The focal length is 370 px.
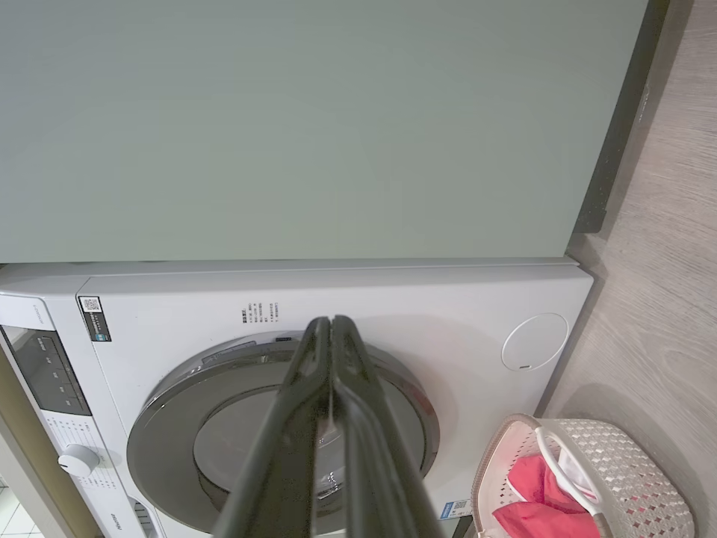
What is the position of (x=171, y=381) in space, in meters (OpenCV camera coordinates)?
(-0.255, 0.154, 0.472)

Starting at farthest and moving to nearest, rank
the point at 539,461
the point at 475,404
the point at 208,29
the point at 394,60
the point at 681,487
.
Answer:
1. the point at 475,404
2. the point at 539,461
3. the point at 681,487
4. the point at 394,60
5. the point at 208,29

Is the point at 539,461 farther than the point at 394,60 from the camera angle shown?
Yes

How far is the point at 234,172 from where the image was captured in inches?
16.47

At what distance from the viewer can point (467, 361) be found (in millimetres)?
594

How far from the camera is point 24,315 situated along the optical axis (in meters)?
0.430

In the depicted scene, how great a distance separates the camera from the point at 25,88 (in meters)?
0.341

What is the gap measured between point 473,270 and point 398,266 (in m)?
0.113

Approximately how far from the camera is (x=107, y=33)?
0.342m

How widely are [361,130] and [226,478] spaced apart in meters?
0.604

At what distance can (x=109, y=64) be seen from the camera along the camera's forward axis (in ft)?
1.155

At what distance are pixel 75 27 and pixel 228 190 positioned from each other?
0.203m

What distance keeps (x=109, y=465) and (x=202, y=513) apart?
0.182m

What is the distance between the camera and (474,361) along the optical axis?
1.961ft

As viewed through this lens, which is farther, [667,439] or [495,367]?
[495,367]

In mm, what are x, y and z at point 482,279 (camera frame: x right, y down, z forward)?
(176, 17, 538)

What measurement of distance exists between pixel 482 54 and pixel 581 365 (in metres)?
0.514

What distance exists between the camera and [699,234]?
18.35 inches

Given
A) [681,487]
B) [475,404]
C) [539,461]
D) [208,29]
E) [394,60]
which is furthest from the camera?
[475,404]

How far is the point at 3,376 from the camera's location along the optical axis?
47.9cm

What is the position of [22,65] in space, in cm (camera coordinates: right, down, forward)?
(-32.5, -19.9, 33.4)

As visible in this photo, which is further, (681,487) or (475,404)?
(475,404)

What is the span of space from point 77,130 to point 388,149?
0.337 m
